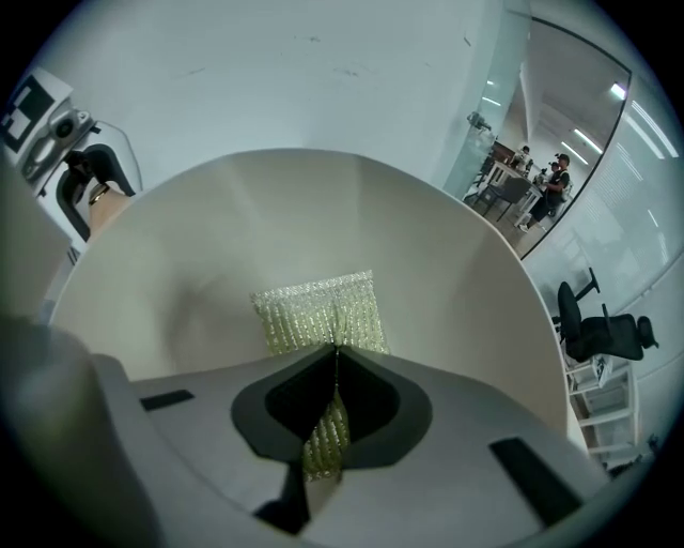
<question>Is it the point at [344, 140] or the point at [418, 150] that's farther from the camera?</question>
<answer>The point at [418, 150]</answer>
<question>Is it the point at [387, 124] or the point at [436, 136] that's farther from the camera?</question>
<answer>The point at [436, 136]</answer>
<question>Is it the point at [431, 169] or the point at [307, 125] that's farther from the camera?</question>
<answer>The point at [431, 169]</answer>
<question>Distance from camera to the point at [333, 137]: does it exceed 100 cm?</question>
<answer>No</answer>
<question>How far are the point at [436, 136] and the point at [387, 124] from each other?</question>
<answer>41.3 cm</answer>
